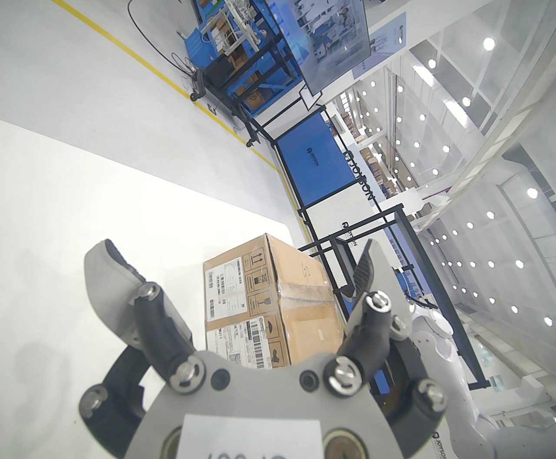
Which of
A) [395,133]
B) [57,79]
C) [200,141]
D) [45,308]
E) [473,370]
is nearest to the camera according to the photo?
[45,308]

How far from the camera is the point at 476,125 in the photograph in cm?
351.8

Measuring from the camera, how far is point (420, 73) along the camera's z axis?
3.739 meters

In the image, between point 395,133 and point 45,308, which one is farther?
point 395,133

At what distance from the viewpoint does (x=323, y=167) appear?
3.425m

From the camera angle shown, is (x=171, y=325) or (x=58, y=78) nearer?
(x=171, y=325)

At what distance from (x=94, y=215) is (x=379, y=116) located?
20.298ft

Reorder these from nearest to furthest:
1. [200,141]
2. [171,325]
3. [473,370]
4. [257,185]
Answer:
[171,325], [473,370], [200,141], [257,185]

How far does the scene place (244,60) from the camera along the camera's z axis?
104.21 inches

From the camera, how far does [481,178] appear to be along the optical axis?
3.972m

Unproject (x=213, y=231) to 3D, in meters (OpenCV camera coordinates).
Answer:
(-0.131, -0.003, 0.524)

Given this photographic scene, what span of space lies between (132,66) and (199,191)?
1104 mm

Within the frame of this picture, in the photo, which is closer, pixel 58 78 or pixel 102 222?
pixel 102 222

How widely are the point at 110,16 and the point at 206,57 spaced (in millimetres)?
1112

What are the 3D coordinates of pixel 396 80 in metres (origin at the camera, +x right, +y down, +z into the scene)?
(2.809, -3.278, 4.230)

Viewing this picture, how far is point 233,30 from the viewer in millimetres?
2377

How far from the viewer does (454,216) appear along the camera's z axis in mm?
4873

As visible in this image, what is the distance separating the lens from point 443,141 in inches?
166.78

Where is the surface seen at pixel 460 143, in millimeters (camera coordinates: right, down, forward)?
(3765, -1738, 3769)

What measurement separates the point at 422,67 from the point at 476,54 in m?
0.895

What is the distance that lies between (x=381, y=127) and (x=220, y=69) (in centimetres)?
454.3

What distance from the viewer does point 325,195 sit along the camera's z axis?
335.8 centimetres

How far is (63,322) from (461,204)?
21.692 feet
